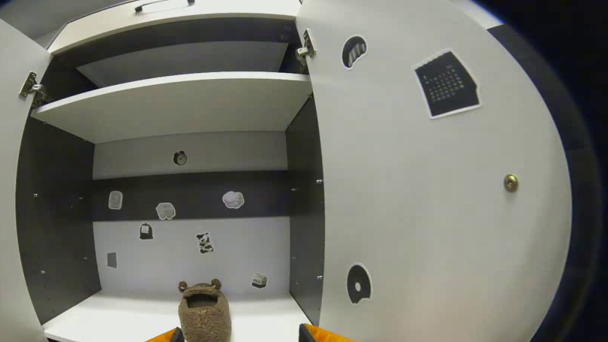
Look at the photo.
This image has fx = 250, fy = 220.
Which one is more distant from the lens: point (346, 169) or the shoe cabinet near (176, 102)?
The shoe cabinet near (176, 102).
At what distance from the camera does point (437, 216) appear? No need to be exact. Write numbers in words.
Thirteen centimetres.
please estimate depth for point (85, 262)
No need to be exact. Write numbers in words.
Thirty-four centimetres.
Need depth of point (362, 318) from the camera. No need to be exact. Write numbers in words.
Eighteen centimetres.
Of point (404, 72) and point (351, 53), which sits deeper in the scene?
Point (351, 53).
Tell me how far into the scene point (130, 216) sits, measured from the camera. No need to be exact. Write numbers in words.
Forty-four centimetres.
